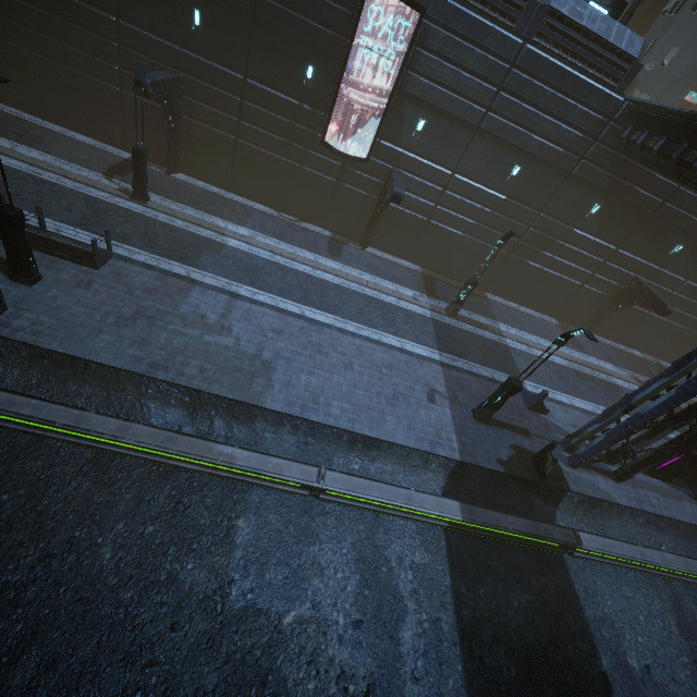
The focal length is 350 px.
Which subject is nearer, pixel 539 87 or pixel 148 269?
pixel 148 269

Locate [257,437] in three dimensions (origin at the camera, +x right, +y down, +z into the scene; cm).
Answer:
(-300, 293, 1152)

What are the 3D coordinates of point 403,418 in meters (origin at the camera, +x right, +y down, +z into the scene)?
(2.11, 2.70, 13.39)

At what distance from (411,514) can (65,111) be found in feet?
86.9

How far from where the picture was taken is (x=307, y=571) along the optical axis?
31.5ft

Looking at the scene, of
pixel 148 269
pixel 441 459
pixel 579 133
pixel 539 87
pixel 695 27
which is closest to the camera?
pixel 441 459

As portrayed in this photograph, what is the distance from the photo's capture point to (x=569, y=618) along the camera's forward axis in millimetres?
11391

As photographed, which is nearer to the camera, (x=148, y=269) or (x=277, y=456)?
(x=277, y=456)

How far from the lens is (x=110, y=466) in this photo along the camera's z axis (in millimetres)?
9633

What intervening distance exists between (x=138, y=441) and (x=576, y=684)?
47.0ft

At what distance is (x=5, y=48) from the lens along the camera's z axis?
17156 millimetres

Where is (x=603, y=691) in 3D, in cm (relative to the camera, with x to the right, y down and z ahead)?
(749, 1004, 1022)

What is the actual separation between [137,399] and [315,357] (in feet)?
20.3

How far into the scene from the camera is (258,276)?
1639 centimetres

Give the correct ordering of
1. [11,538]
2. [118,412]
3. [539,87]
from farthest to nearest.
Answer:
[539,87] → [118,412] → [11,538]

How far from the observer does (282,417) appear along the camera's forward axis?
11.7 m

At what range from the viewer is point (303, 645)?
8.46 metres

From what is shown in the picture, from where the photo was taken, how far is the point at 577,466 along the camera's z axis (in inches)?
580

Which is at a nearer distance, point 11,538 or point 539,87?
point 11,538

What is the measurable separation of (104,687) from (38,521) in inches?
153

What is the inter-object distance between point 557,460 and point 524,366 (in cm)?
642

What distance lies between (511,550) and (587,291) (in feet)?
64.6

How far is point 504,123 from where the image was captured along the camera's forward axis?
18.1 meters
